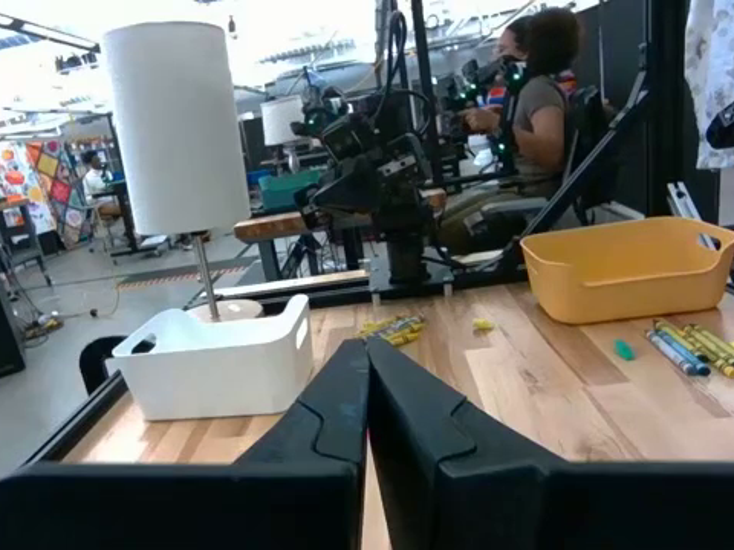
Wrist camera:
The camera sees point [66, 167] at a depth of 4.93m.
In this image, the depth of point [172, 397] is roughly 0.49m.
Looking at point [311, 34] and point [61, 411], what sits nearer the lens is point [61, 411].
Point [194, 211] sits 0.61m from the camera.
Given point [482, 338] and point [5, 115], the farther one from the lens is point [5, 115].
